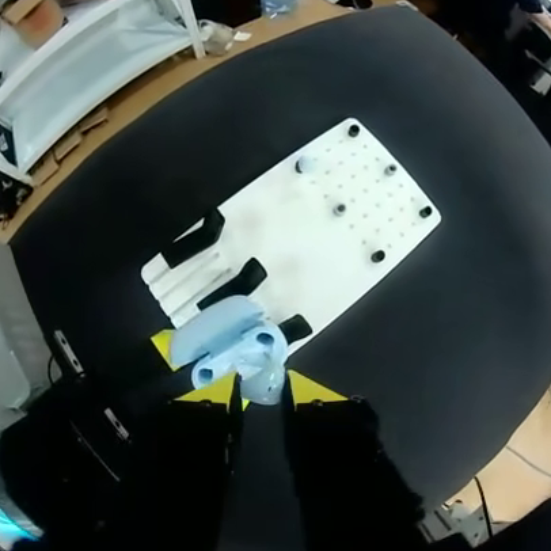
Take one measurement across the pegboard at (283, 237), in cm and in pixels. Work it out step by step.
Real span ≈ 15.9 cm
Endpoints: (244, 187), (341, 312)
Span in pixels = √((341 - 244)² + (312 - 187)²) = 158 px
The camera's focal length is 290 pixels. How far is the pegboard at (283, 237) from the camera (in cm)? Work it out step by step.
Distance = focal length · real span / span in pixels = 290 · 15.9 / 158 = 29.2 cm
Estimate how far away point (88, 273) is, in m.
0.28
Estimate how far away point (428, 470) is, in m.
0.25
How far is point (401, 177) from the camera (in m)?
0.29
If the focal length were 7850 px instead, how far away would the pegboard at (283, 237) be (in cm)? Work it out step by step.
Distance = focal length · real span / span in pixels = 7850 · 15.9 / 158 = 790.0 cm
